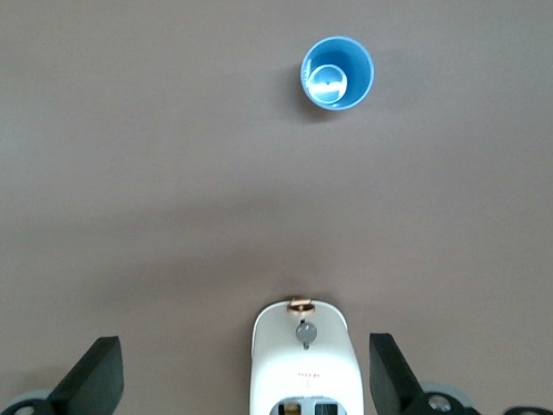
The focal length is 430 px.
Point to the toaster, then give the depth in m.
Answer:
(299, 386), 0.490 m

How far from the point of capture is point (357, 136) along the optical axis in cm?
60.0

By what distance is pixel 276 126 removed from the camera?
1.966ft

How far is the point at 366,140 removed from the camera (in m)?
0.60

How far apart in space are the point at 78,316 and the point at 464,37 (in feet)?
2.26

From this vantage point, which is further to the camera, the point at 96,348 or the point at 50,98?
the point at 50,98

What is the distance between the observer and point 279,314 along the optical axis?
23.76 inches

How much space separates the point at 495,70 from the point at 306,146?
279 mm

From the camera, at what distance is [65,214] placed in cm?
62.7

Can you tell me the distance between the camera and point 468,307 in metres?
0.64

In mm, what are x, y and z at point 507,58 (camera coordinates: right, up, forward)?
(316, 204, 577)

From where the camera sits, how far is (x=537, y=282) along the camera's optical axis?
2.075ft

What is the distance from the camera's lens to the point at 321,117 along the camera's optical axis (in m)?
0.60

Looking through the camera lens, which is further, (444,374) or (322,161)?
(444,374)

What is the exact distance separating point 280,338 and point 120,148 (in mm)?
342

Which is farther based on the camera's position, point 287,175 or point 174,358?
point 174,358

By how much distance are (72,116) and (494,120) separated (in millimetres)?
593

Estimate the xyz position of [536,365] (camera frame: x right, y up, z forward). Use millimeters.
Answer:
(391, -237, 656)
